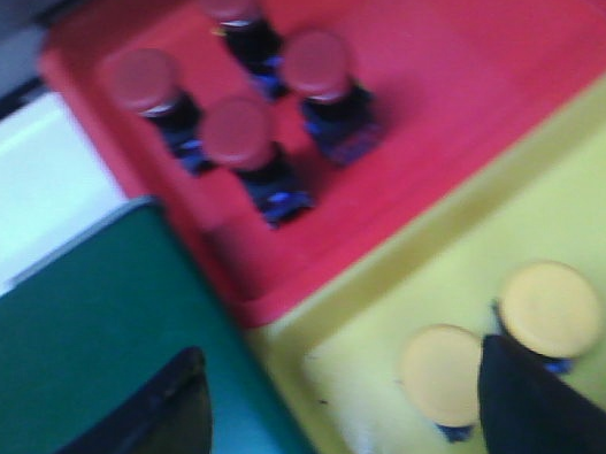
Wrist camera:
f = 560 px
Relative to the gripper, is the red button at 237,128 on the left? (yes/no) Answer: Yes.
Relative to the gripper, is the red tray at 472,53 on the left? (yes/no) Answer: No.
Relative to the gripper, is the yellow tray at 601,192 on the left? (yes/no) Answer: No.
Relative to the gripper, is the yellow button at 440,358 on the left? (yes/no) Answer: No.
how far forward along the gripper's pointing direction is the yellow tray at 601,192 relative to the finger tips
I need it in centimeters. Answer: About 20.1 cm.
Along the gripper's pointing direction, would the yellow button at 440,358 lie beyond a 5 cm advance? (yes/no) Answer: Yes.
